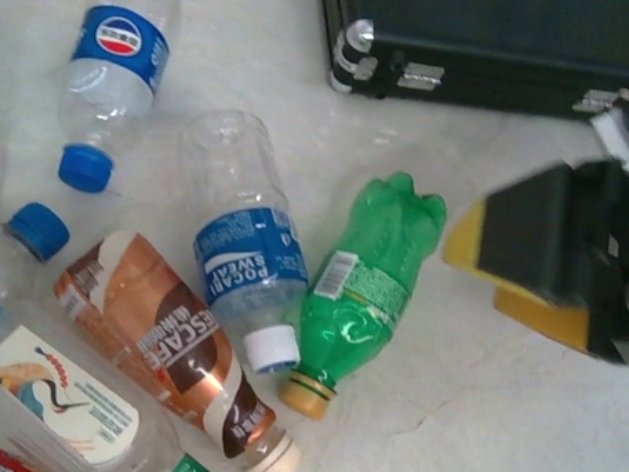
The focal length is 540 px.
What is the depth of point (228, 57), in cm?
42.8
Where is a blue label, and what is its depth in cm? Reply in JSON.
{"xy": [116, 36], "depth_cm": 33.6}
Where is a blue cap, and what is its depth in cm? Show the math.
Location: (86, 167)
Opposite edges: (78, 189), (92, 146)
Apparent size = sqrt((92 - 78)**2 + (189 - 146)**2) = 45 px
Physical size ~ 2.9 cm
Depth = focal length * physical size / apparent size = 540 * 2.9 / 45 = 34.8 cm
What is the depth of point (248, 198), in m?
0.32
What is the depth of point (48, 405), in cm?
25.0
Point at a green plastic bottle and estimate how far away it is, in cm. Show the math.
Location: (359, 296)
Opposite edges: (299, 410), (413, 191)
Apparent size = sqrt((413 - 299)**2 + (410 - 191)**2) = 247 px
Physical size ~ 15.5 cm
Depth = focal length * physical size / apparent size = 540 * 15.5 / 247 = 33.9 cm
